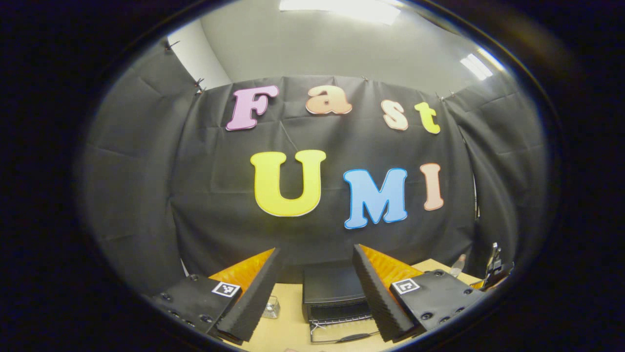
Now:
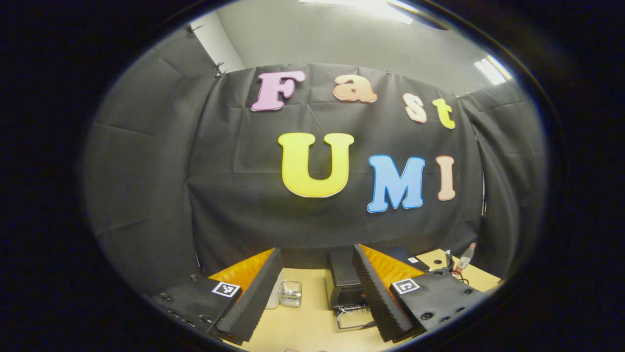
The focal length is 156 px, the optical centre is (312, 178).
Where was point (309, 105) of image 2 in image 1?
[282, 122]
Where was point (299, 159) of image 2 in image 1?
[270, 179]
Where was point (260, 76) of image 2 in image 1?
[236, 93]
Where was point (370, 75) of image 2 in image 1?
[346, 84]
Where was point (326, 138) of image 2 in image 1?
[297, 155]
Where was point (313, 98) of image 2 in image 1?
[286, 113]
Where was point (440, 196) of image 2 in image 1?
[426, 206]
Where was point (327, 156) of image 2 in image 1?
[299, 175]
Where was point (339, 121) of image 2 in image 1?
[312, 136]
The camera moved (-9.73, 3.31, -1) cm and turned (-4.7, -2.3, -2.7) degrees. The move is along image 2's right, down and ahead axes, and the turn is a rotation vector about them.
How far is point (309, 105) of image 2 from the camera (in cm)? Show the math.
In image 1: (282, 122)
Lens distortion: too large to triangulate
Depth by eye ~ 73.2 cm
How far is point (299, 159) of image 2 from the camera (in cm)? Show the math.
In image 1: (270, 179)
Lens distortion: small
Without the rotation = (270, 179) rotated by (4.7, 2.3, 2.7) degrees = (277, 164)
Disparity in x = 277 - 299 = -22 px
Pixels from centre = 277 - 312 = -35 px
Depth = (focal length * move right - pixels from centre * move ahead) / disparity = (156 * (-9.73) - (-35) * (-1)) / (-22) = (-1517.88 - 35) / (-22) = -1552.88 / (-22) = 70.6 cm
